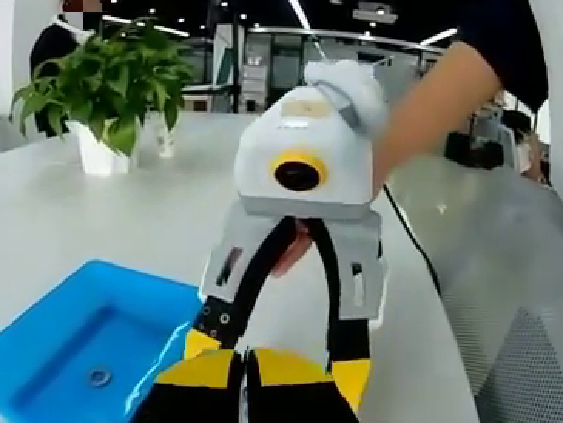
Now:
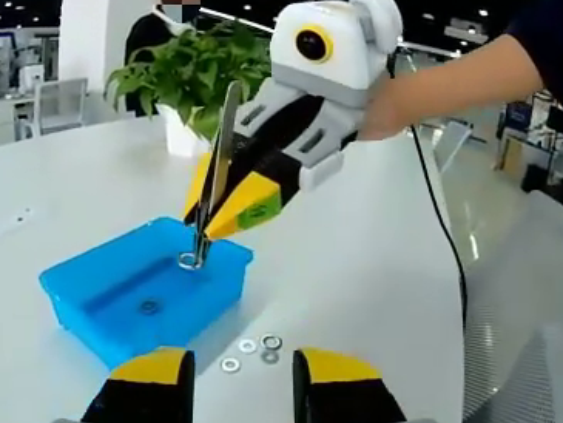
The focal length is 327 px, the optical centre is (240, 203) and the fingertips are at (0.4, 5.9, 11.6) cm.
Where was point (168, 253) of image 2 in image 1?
[106, 302]
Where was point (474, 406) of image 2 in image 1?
[477, 392]
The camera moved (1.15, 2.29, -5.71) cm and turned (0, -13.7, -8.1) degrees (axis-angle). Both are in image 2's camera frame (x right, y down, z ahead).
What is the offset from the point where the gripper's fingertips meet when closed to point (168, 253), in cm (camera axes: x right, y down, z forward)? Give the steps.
Match in image 1: (106, 302)
Lens distortion: too large to triangulate
Depth ≈ 36.7 cm
Right of the camera ≈ -8.3 cm
Down from the camera ≈ 5.8 cm
From the fingertips = (right, down, depth) − fingertips = (-8.3, 5.8, 36.7) − (0.4, 5.9, 11.6) = (-8.7, -0.1, 25.1) cm
Between the fingers? no
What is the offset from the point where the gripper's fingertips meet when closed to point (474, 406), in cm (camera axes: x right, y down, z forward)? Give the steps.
Match in image 1: (477, 392)
Lens distortion: too large to triangulate
Depth ≈ 19.6 cm
Right of the camera ≈ 21.3 cm
Down from the camera ≈ 18.6 cm
From the fingertips = (right, down, depth) − fingertips = (21.3, 18.6, 19.6) − (0.4, 5.9, 11.6) = (20.9, 12.7, 8.0) cm
Between the fingers? no
